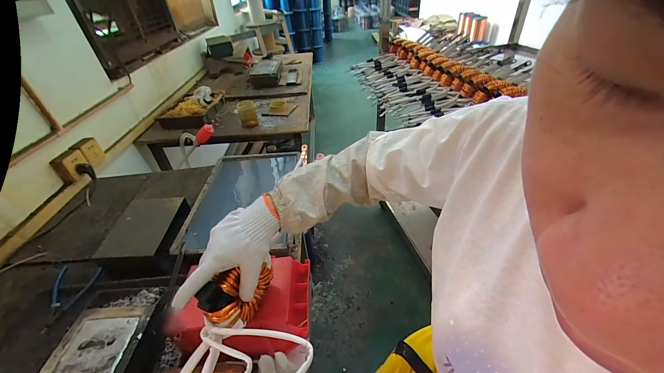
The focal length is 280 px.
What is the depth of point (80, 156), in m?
1.01
